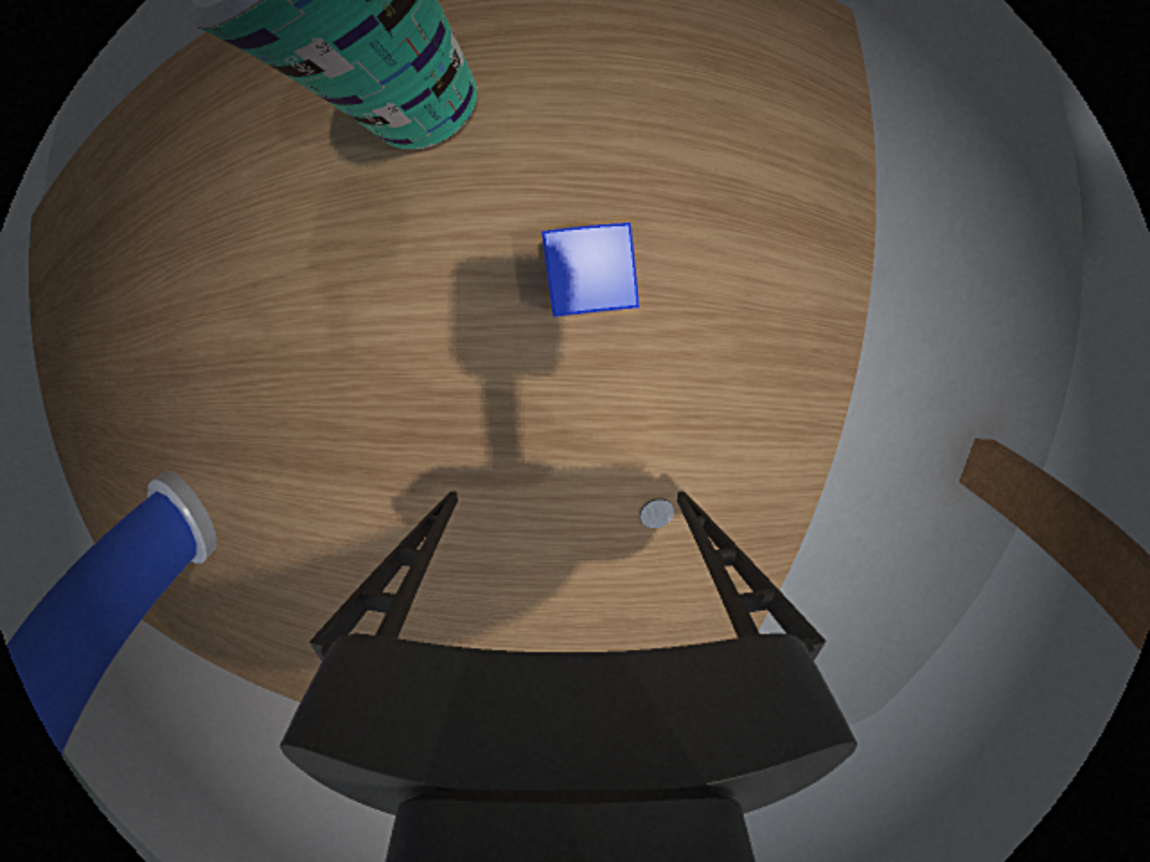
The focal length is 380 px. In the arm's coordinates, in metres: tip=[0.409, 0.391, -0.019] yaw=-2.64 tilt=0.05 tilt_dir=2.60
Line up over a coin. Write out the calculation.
Coin: pixel (656, 512)
Where the gripper would land: (566, 469)
Offset right in the picture ~ 0.053 m
Offset up in the picture ~ -0.028 m
Picture right, in the arm's axes = (cos(yaw), sin(yaw)) = (cos(-2.64), sin(-2.64)) = (-0.877, -0.481)
Picture up, in the arm's axes = (-sin(yaw), cos(yaw)) = (0.481, -0.877)
Move = offset right * picture right + offset up * picture up = 0.053 * (-0.877, -0.481) + (-0.028) * (0.481, -0.877) = (-0.060, -0.001) m
Goal = tip + move = (0.409, 0.391) + (-0.060, -0.001) = (0.349, 0.390) m
Length of the move = sqrt((-0.060)**2 + (-0.001)**2) = 0.060 m
Lined up to begin with (within 0.02 m)? 0.060 >= 0.02, so no
